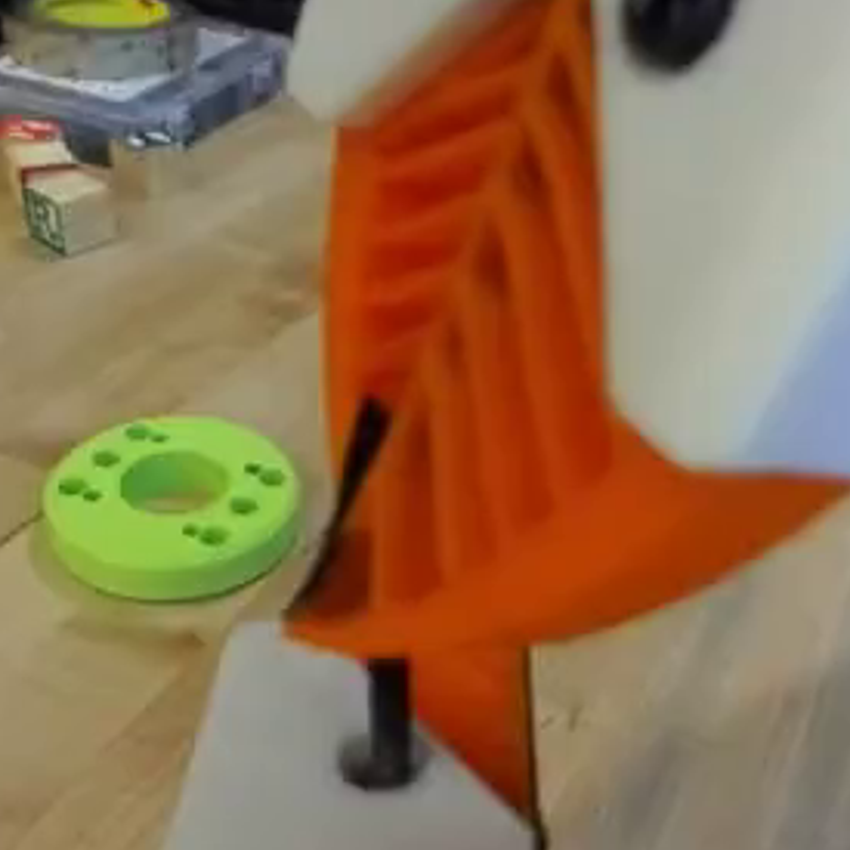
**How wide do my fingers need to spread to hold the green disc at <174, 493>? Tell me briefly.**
The true width of the green disc at <174, 493> is 8.6 centimetres.

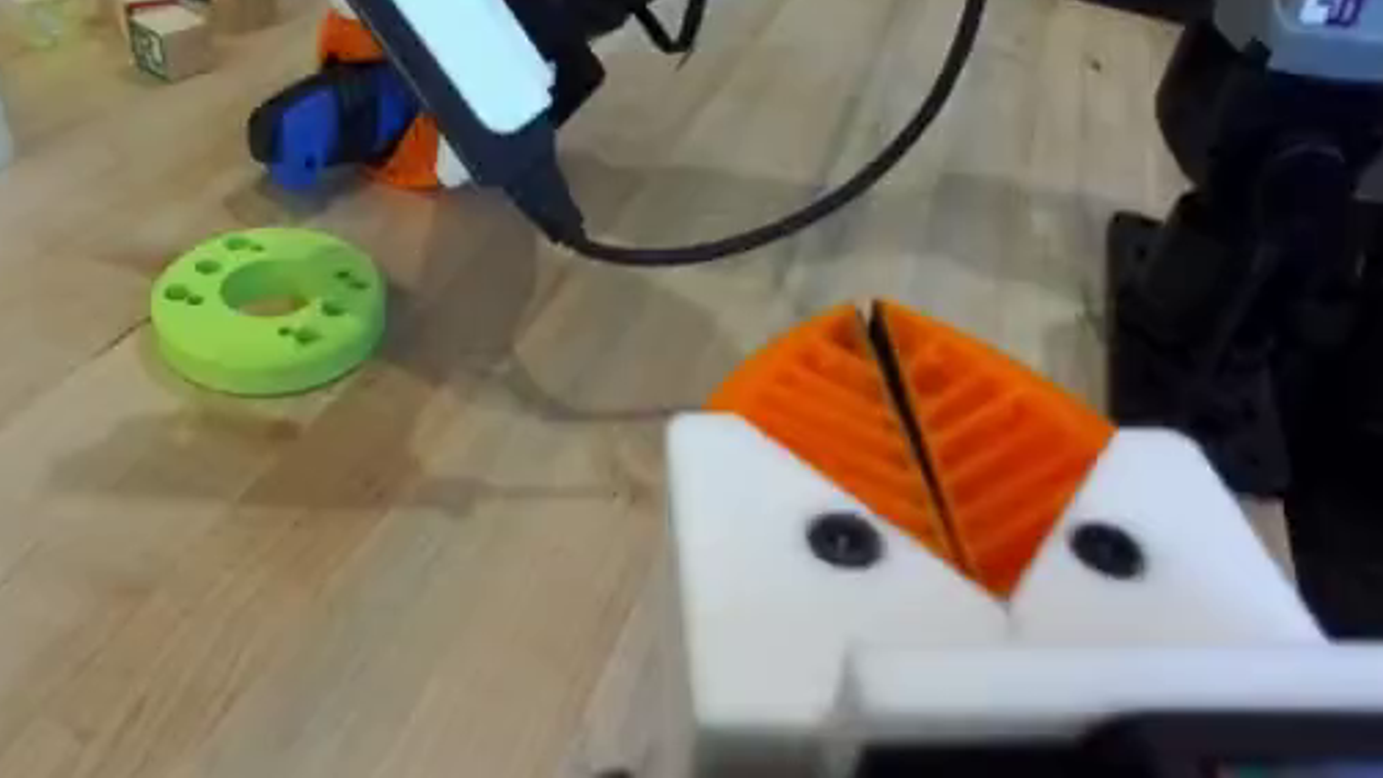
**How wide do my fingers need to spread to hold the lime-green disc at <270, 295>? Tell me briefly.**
The true width of the lime-green disc at <270, 295> is 8.5 centimetres.

